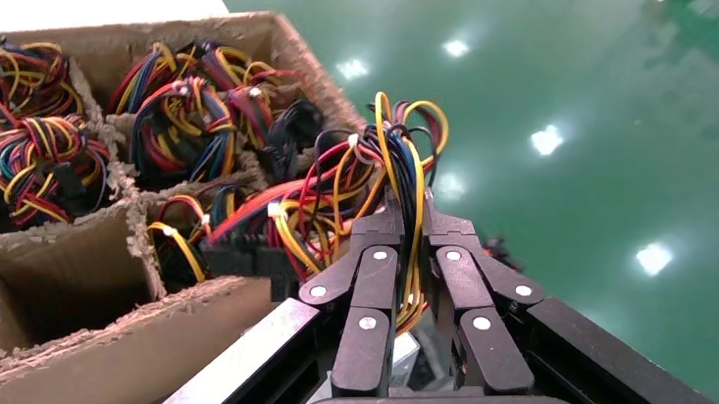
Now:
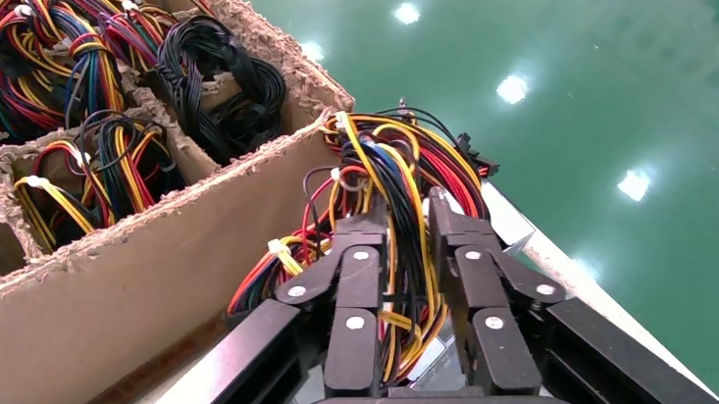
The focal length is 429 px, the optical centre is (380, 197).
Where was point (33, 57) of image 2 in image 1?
[173, 117]
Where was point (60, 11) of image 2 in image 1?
[208, 94]
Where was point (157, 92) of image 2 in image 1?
[263, 164]
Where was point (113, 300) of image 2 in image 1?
[205, 331]
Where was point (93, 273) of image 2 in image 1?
[204, 317]
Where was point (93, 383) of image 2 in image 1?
[167, 386]
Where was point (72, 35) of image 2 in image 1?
[212, 115]
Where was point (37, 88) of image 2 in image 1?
[169, 140]
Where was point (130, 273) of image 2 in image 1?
[224, 314]
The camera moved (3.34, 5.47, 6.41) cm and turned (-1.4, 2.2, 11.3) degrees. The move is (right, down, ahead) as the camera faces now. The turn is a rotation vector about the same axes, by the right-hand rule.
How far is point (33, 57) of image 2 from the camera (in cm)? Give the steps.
In image 1: (173, 117)
Lens distortion: small
Corrected for the turn = (173, 117) rotated by (1.4, -2.2, -11.3) degrees = (138, 149)
Parallax in x = 138 - 33 = 105 px
Pixels from centre = 138 - 380 = -242 px
Depth = (focal length * move right - pixels from centre * move ahead) / parallax = (429 * 3.34 - (-242) * 6.41) / 105 = (1432.86 - (-1551.22)) / 105 = 2984.08 / 105 = 28.4 cm
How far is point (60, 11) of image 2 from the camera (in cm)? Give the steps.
In image 1: (208, 94)
Lens distortion: small
Corrected for the turn = (208, 94) rotated by (1.4, -2.2, -11.3) degrees = (169, 119)
Parallax in x = 169 - 60 = 109 px
Pixels from centre = 169 - 380 = -211 px
Depth = (focal length * move right - pixels from centre * move ahead) / parallax = (429 * 3.34 - (-211) * 6.41) / 109 = (1432.86 - (-1352.51)) / 109 = 2785.37 / 109 = 25.6 cm
